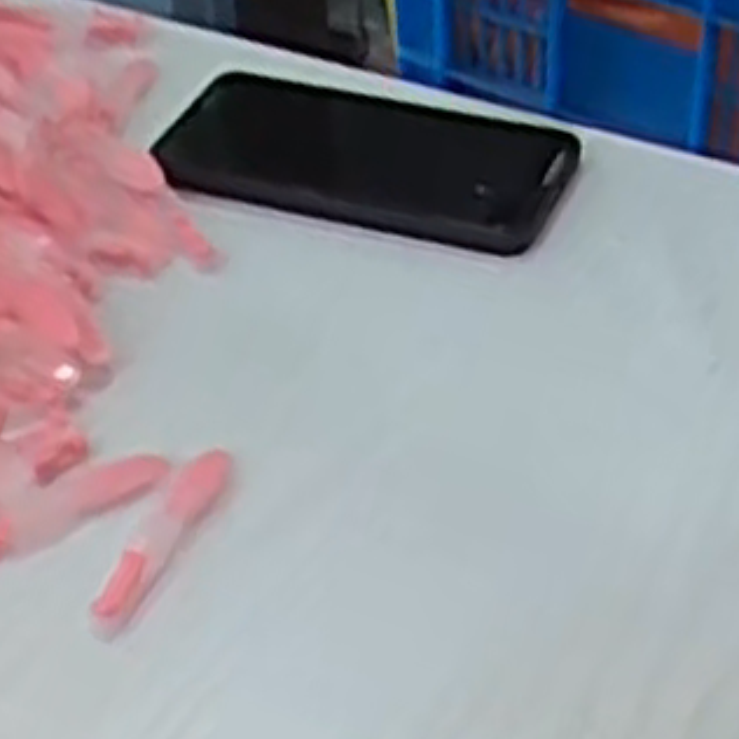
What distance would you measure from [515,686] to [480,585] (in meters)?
0.030

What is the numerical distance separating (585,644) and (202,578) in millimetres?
114

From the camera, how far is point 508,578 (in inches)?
17.89

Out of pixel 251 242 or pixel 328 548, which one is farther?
pixel 251 242

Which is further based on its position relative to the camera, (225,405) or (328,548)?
(225,405)

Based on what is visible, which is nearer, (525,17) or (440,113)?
(440,113)

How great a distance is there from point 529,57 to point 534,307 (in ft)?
2.489

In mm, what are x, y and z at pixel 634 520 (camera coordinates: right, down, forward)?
(79, 45, 487)

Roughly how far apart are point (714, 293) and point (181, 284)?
19.1 centimetres

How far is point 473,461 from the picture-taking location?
50.1cm

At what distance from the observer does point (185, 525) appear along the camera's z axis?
498 millimetres

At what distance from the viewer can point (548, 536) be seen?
47.2 centimetres

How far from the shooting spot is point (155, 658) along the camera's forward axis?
461mm

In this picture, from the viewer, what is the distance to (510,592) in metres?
0.452

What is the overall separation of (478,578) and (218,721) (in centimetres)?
8.1

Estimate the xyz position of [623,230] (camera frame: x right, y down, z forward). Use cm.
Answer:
(8.8, -4.8, 57.0)

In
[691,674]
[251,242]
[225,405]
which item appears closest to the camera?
[691,674]

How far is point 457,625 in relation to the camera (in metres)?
0.447

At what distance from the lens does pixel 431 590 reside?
0.455 meters

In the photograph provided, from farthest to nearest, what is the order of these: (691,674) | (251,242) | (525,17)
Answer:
(525,17) > (251,242) > (691,674)

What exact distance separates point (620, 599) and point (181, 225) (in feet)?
0.796

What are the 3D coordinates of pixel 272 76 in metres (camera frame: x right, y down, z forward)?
(-0.041, -0.122, 0.688)

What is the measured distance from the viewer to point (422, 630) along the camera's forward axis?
447mm
